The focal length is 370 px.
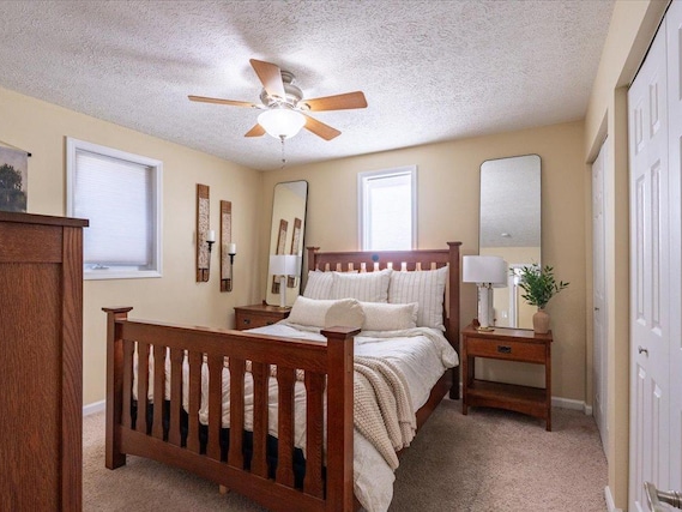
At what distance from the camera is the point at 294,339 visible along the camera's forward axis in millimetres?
1697

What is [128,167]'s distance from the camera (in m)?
3.49

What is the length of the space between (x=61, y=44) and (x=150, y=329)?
1.68m

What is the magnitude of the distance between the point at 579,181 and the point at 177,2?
10.3 feet

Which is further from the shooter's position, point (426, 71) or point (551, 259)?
point (551, 259)

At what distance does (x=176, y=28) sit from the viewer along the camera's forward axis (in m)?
1.94

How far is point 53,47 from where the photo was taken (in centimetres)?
214

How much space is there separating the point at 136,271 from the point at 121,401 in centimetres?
151

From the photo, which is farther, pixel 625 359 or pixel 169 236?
pixel 169 236

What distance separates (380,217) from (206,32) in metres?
2.53

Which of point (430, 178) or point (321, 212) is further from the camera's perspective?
point (321, 212)

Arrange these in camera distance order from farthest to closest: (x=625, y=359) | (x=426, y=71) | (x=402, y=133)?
(x=402, y=133)
(x=426, y=71)
(x=625, y=359)

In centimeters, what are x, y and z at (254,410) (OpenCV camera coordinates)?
(-41, 73, 176)

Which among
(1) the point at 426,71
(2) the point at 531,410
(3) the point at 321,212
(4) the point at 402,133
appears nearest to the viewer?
(1) the point at 426,71

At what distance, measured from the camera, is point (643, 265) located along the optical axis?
146 centimetres

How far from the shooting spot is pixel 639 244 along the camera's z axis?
1.51m

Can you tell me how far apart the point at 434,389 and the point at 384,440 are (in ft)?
3.75

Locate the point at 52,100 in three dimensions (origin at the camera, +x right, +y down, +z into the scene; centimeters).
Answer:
(-216, -117, 281)

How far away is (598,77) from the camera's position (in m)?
2.25

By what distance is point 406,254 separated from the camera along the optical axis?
375 cm

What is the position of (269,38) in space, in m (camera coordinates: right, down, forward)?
(-0.39, -1.18, 2.01)

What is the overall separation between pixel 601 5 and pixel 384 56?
1.08m

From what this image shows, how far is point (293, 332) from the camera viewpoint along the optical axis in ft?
9.91
